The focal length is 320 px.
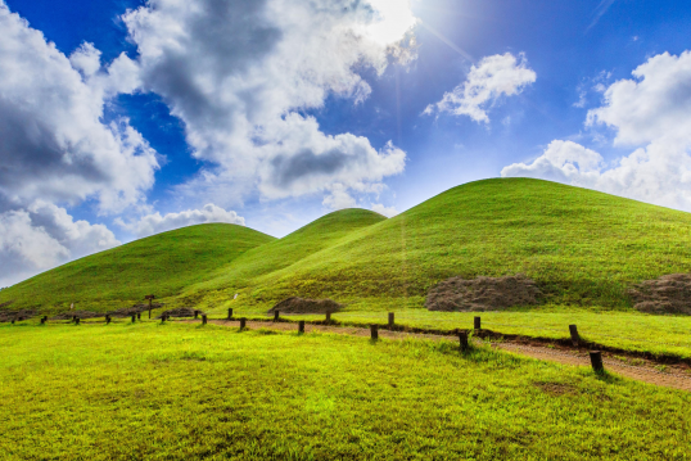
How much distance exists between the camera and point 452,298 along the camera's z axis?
1285 inches

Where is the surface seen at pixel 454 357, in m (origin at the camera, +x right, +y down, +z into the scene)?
(4.78, 5.53, 14.03)

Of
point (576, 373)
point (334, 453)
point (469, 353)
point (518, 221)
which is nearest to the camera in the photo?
point (334, 453)

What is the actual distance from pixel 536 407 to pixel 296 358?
366 inches

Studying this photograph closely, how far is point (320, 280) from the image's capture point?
43297 millimetres

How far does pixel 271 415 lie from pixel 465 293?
92.9 feet

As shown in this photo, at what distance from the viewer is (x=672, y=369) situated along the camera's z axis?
40.0 ft

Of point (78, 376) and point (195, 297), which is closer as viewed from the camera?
point (78, 376)

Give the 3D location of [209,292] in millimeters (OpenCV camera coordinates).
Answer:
(-22895, 10399, 55714)

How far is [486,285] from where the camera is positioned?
33.8 metres

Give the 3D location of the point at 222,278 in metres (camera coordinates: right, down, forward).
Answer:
(-24.06, 9.29, 64.43)

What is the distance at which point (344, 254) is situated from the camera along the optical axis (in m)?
53.7

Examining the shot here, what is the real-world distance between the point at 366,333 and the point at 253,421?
1256cm

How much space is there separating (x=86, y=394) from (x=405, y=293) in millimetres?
29126

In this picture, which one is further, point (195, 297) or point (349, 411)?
point (195, 297)

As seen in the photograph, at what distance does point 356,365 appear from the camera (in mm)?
13360

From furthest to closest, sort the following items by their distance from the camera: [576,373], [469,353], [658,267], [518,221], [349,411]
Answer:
[518,221]
[658,267]
[469,353]
[576,373]
[349,411]

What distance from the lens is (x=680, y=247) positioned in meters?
36.2

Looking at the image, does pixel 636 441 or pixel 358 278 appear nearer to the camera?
pixel 636 441

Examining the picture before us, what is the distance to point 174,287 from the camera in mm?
66314

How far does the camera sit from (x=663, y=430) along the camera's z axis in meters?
7.93

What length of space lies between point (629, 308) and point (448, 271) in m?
16.9

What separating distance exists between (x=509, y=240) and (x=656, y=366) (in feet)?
114
